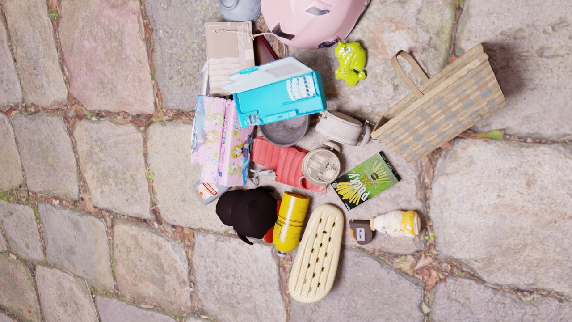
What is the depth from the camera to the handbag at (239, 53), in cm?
102.1
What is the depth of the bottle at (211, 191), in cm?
118.4
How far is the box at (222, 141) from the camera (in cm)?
105.3
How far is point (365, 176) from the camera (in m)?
0.962
